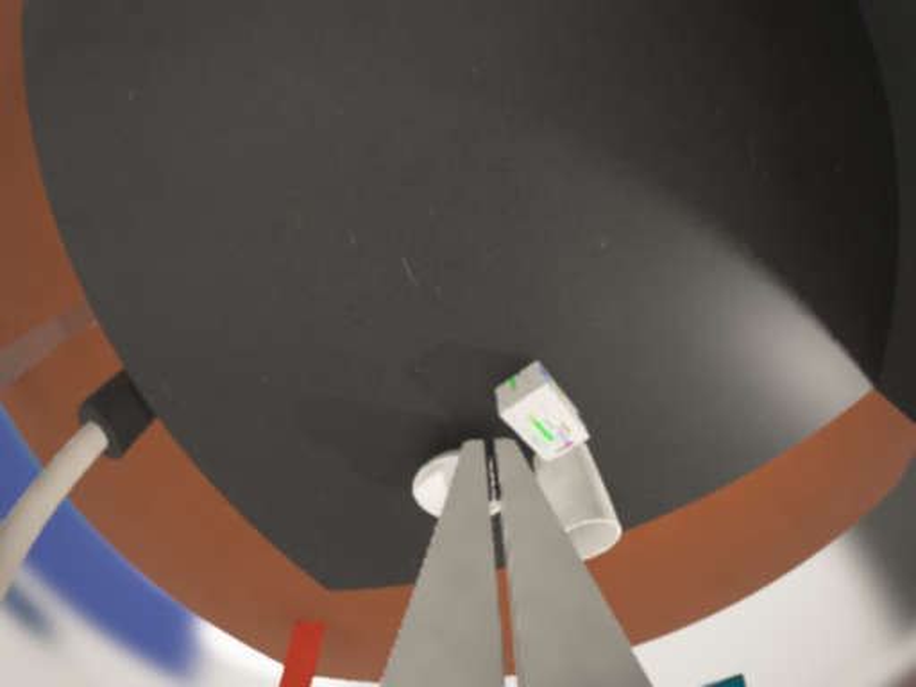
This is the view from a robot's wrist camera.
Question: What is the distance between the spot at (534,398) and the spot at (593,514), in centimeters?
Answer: 9.2 cm

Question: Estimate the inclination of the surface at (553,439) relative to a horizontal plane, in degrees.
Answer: 0°

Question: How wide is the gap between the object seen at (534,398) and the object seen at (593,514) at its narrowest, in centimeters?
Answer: 0.9 cm

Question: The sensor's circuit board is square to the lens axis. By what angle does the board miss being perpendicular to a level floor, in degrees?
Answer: 64°

